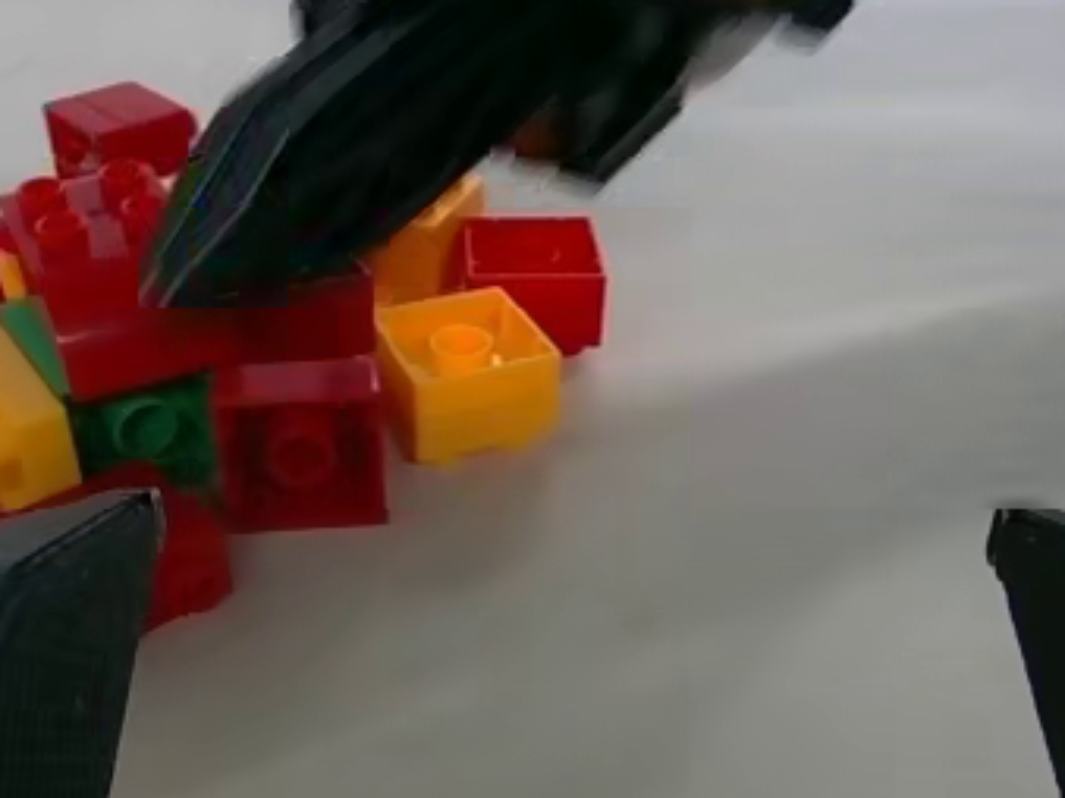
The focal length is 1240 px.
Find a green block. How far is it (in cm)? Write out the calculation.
Position in the image: (158, 425)
Edge pixels: (81, 445), (208, 429)
Size in the image = √((208 - 81)² + (445 - 429)²) = 128 px
Physical size ≈ 2.3 cm
Distance = focal length × physical size / size in the image = 1240 × 2.3 / 128 = 22.3 cm
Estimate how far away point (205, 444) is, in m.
0.226
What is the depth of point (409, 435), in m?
0.244
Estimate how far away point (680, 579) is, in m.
0.225
